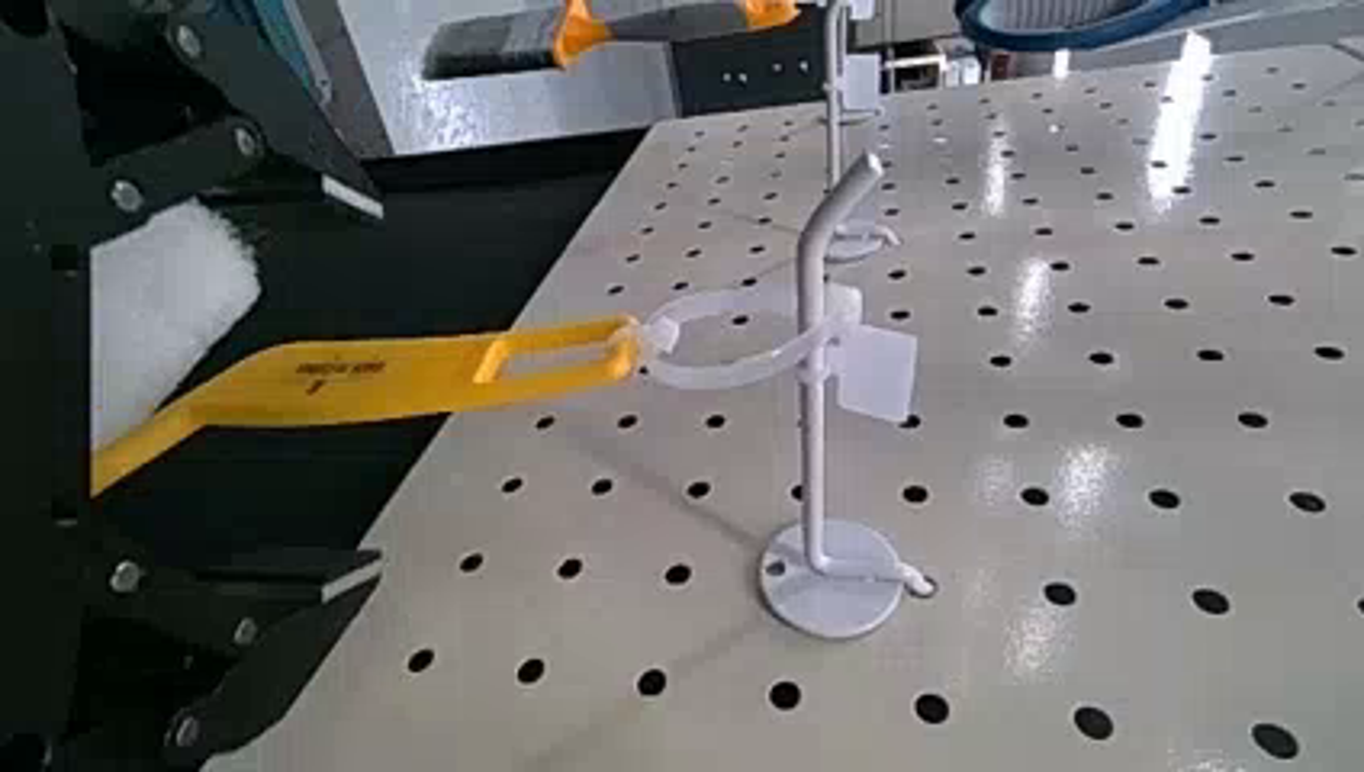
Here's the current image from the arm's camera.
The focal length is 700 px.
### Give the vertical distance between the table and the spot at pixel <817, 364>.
0.066m.

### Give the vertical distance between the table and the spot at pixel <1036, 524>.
0.000m.

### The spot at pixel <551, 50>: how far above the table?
0.066m.

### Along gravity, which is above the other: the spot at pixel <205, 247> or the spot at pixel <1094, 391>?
The spot at pixel <205, 247>.

